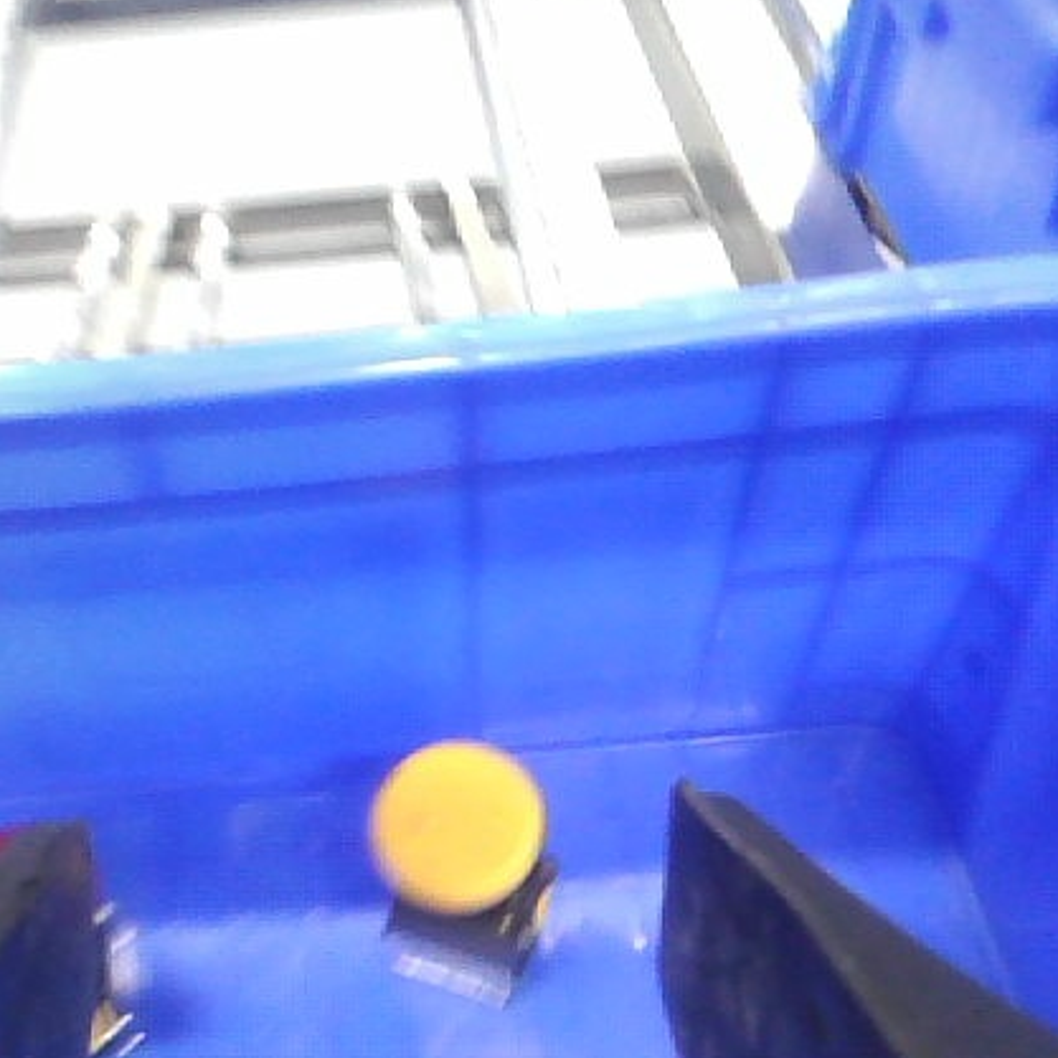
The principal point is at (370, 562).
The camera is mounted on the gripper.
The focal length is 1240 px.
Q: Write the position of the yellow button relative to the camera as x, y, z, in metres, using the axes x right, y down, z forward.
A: 0.020, 0.057, 0.280
